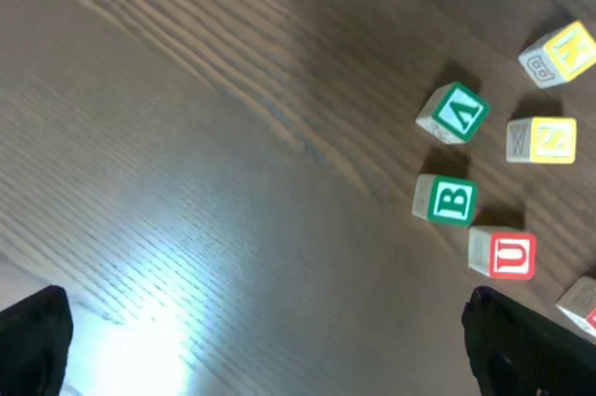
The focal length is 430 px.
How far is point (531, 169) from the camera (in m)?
0.31
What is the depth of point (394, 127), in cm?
31.0
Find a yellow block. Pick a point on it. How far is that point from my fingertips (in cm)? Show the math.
Where the fingertips would meet: pixel (259, 312), depth ≈ 9.5 cm
Yellow block: pixel (571, 50), depth ≈ 27.8 cm
Ahead = object depth - fingertip depth = 27.8 - 9.5 = 18.3 cm
Right of the fingertips ≈ 20.5 cm
Down from the fingertips ≈ -10.8 cm
Total distance = √(ahead² + right² + down²) = √(18.3² + 20.5² + (-10.8)²) = 29.5 cm
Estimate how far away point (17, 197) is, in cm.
31.5
